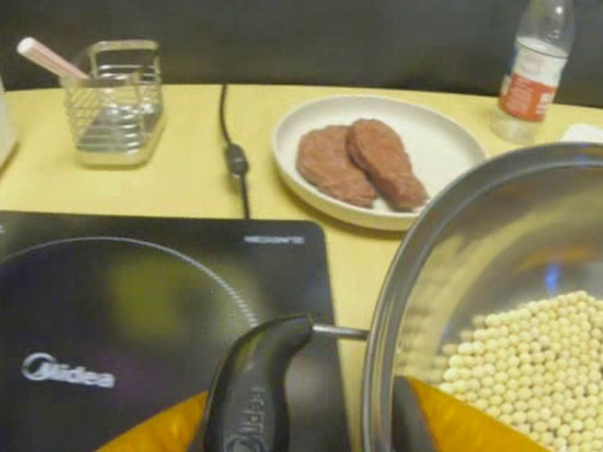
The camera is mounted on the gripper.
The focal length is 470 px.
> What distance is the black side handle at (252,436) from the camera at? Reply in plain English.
The distance from the camera to the black side handle at (252,436) is 10.1 centimeters.
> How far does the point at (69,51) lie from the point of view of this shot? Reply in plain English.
The distance from the camera to the point at (69,51) is 52.3 centimeters.
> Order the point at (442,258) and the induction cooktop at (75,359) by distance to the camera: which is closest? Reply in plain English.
Between the induction cooktop at (75,359) and the point at (442,258), the nearer to the camera turns out to be the point at (442,258).
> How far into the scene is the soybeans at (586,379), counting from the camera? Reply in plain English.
Relative to the camera, the soybeans at (586,379) sits at a depth of 19.3 centimeters.
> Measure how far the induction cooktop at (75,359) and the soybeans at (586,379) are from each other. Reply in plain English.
The estimated distance from the soybeans at (586,379) to the induction cooktop at (75,359) is 26.6 centimeters.
